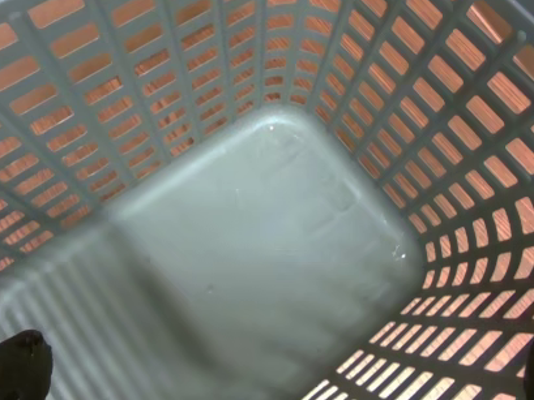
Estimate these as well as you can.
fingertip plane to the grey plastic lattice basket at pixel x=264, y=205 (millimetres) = 288
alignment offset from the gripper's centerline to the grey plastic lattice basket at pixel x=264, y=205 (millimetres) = left by 12; down by 103
